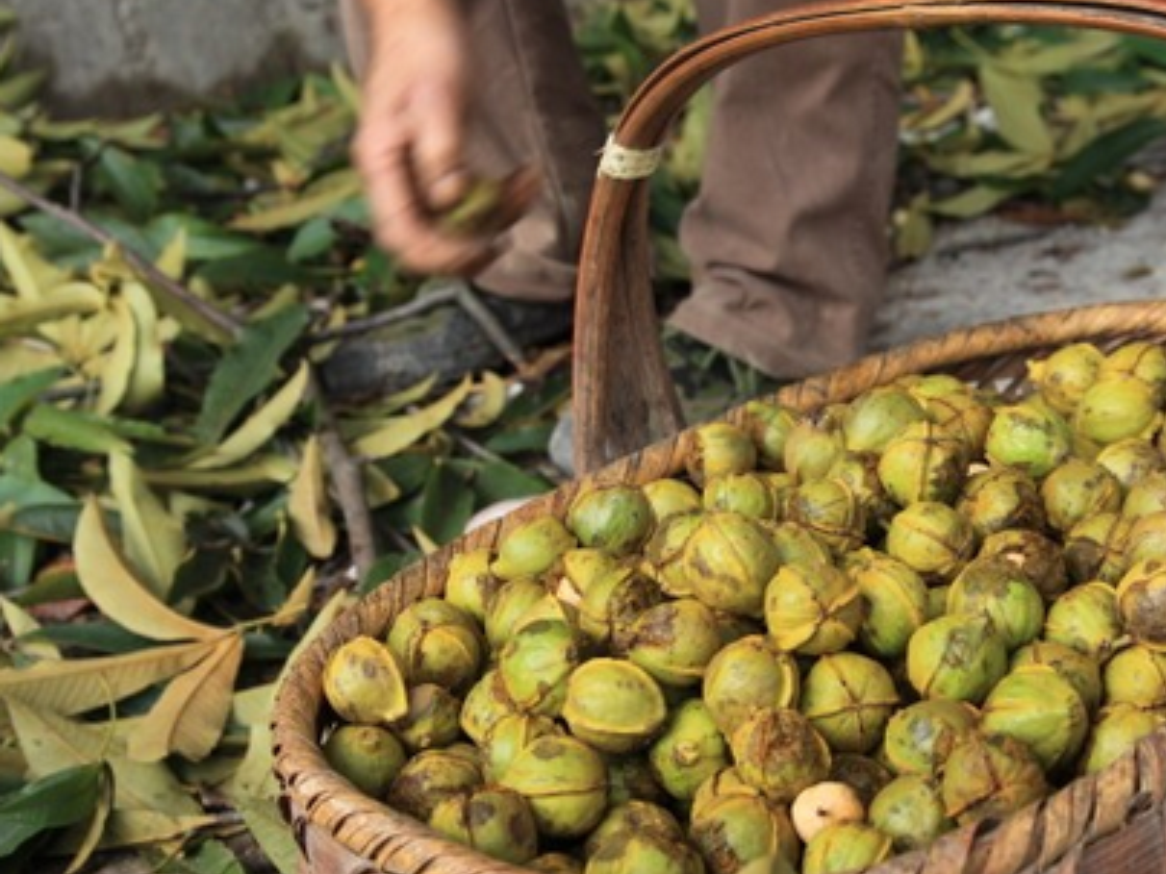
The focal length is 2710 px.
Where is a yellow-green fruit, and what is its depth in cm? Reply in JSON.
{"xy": [645, 863], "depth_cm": 111.2}
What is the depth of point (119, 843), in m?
1.463
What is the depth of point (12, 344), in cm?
195.6
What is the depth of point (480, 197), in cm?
122.7
